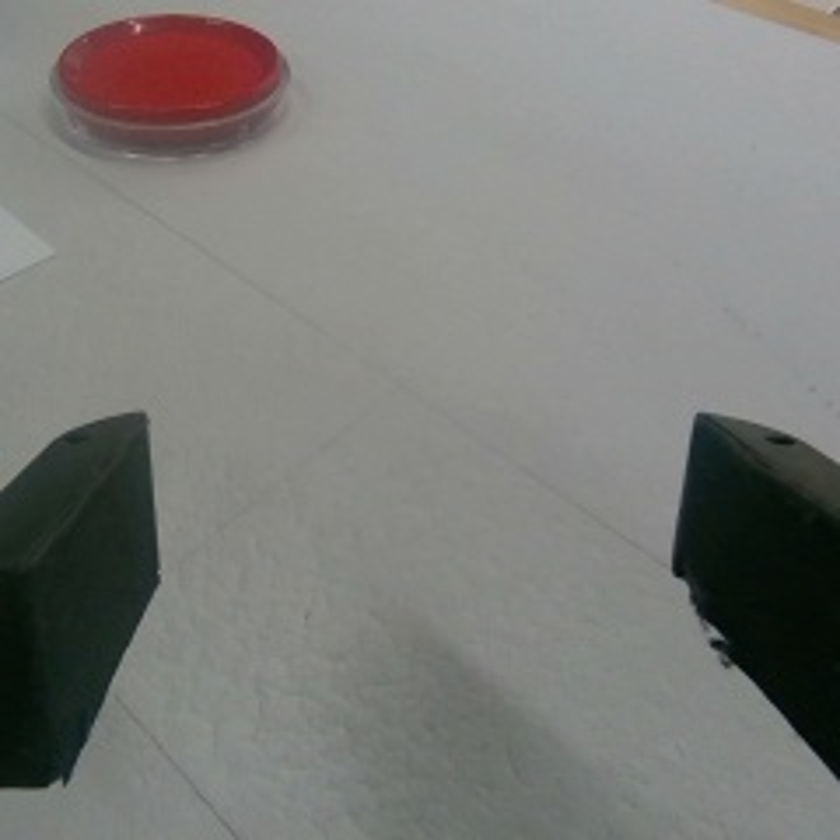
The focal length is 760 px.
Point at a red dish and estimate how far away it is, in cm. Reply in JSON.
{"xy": [173, 78], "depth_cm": 25.5}
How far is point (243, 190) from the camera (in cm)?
23.3
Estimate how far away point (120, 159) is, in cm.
24.2
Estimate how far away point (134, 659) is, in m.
0.14
